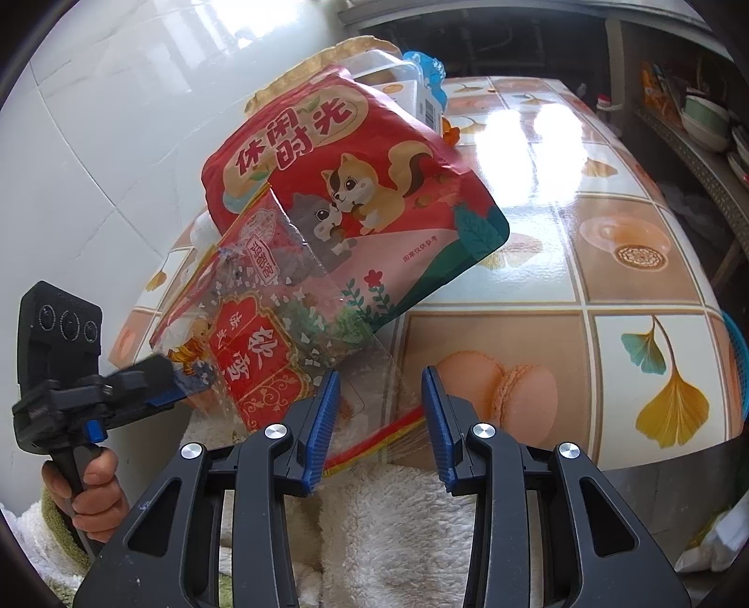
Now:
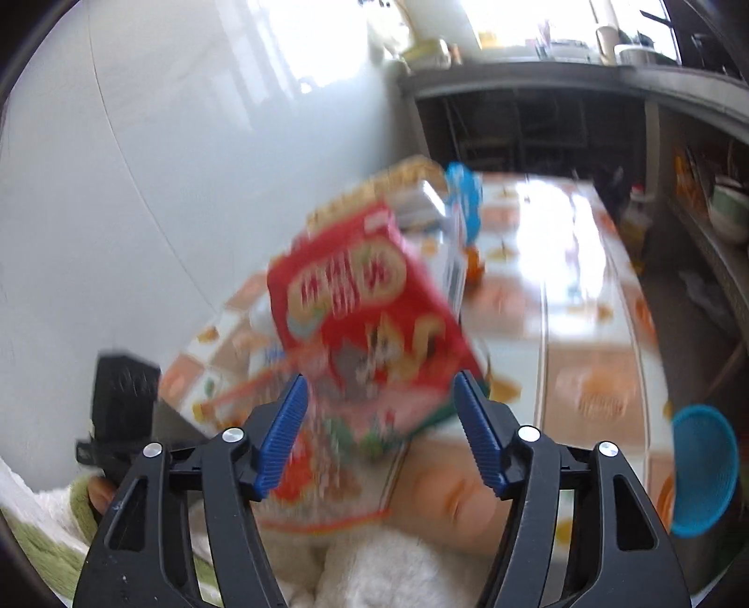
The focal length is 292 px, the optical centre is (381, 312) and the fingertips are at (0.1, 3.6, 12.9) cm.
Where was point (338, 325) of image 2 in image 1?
[285, 177]
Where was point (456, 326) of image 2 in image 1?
[446, 147]
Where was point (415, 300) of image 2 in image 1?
[385, 128]
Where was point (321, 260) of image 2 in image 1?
[262, 129]
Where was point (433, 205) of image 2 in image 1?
[390, 61]
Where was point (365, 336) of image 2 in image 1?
[323, 183]
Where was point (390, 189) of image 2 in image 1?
[338, 59]
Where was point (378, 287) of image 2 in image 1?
[333, 130]
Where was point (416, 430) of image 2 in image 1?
[415, 295]
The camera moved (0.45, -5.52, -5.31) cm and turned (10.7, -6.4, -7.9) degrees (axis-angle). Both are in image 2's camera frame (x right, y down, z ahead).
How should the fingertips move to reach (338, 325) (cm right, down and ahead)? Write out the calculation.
Same point in image 1: (285, 177)
Lens distortion: too large to triangulate
Depth ~ 20.4 cm
Right of the camera = (x - centre x) * depth / focal length = (338 - 381) * 20.4 / 292 = -3.0 cm
Down from the camera = (y - centre y) * depth / focal length = (325 - 312) * 20.4 / 292 = 0.9 cm
From the fingertips = (right, down, depth) - fingertips = (-3.0, 0.9, 20.4) - (0.1, 3.6, 12.9) = (-3.1, -2.7, 7.5) cm
Between the fingers? no
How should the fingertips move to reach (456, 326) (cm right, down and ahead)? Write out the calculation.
Same point in image 1: (446, 147)
Lens distortion: too large to triangulate
Depth ~ 17.7 cm
Right of the camera ~ 4.7 cm
Down from the camera ~ 0.9 cm
From the fingertips = (right, down, depth) - fingertips = (4.7, 0.9, 17.7) - (0.1, 3.6, 12.9) = (4.6, -2.7, 4.8) cm
Between the fingers? no
